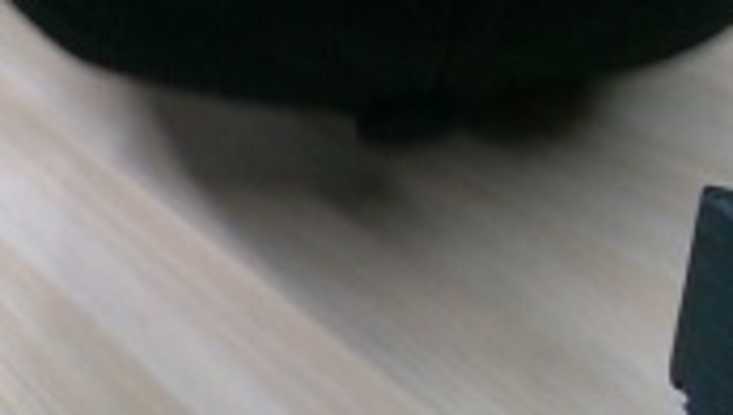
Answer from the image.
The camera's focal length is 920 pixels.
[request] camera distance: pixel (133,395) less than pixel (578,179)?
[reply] Yes
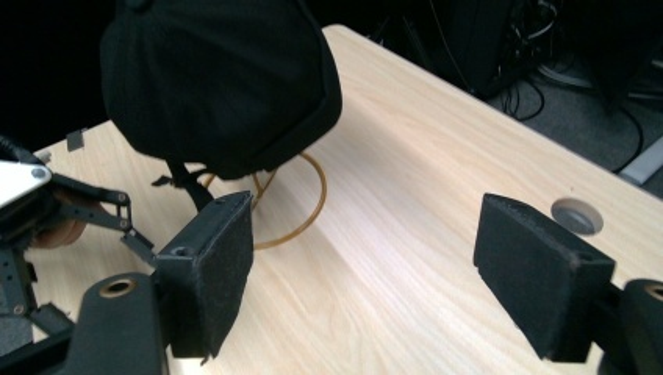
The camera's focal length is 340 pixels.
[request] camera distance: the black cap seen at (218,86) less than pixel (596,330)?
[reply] No
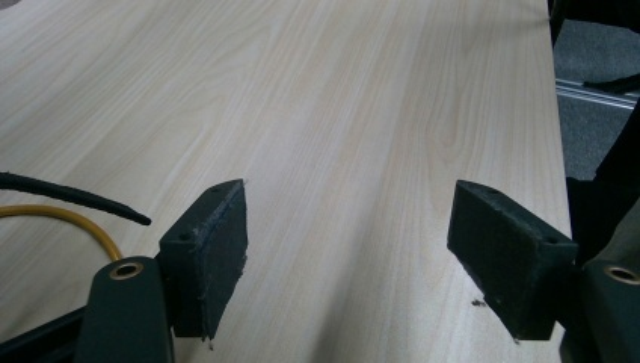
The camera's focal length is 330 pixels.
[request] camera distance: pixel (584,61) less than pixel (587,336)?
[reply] No
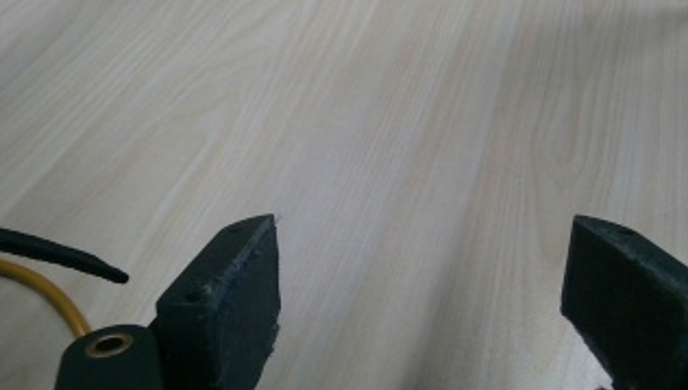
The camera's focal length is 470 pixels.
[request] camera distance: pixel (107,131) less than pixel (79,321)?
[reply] No
